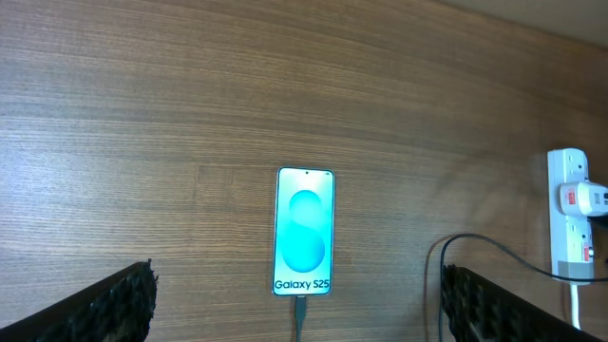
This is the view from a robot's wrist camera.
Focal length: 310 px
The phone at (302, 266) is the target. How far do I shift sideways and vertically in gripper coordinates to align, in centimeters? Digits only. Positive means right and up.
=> -0.2, -18.2
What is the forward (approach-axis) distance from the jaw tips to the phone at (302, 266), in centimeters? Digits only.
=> 20.0
